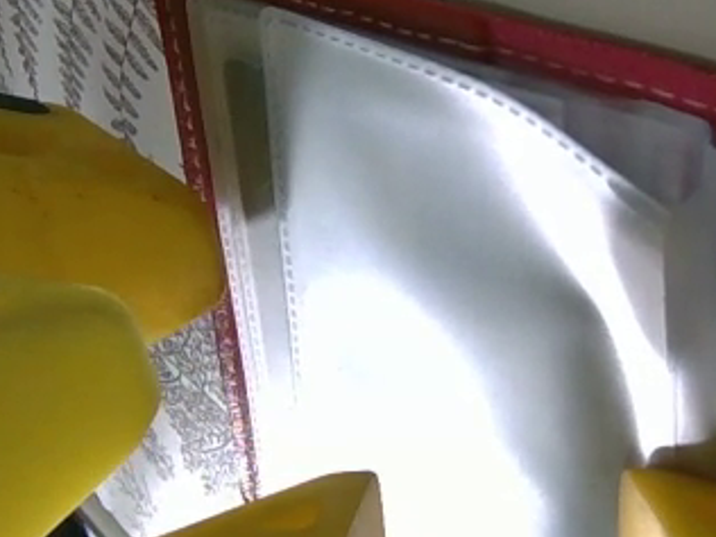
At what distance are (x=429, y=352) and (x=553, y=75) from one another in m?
0.04

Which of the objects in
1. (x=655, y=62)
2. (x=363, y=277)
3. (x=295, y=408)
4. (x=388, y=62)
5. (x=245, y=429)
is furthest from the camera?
(x=245, y=429)

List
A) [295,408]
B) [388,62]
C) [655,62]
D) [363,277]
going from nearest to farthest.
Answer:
[655,62], [388,62], [363,277], [295,408]

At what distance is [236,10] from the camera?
114 millimetres

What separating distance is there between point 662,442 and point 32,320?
5.9 centimetres

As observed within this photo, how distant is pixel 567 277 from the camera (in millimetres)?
85

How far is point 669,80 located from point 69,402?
60 mm

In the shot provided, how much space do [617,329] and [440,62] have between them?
32 mm

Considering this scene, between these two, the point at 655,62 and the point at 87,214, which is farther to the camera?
the point at 87,214

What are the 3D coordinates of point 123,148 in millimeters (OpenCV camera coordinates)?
(-31, -17, 125)

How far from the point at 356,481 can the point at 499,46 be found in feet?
0.15

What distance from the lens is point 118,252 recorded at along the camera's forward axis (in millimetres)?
117

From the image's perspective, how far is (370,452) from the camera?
0.437 ft

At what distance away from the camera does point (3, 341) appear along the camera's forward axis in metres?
0.08

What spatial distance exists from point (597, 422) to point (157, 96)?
95mm

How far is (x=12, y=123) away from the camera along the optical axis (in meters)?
0.13

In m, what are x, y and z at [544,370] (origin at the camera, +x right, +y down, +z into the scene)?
(0.020, 0.011, 0.093)

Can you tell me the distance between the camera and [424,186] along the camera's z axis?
0.317 feet

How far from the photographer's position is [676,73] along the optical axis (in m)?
0.07

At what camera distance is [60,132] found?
126 millimetres

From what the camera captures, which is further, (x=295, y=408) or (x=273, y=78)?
(x=295, y=408)

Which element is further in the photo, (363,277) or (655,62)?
(363,277)

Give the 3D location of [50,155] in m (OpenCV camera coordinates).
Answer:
(-0.040, -0.015, 0.122)
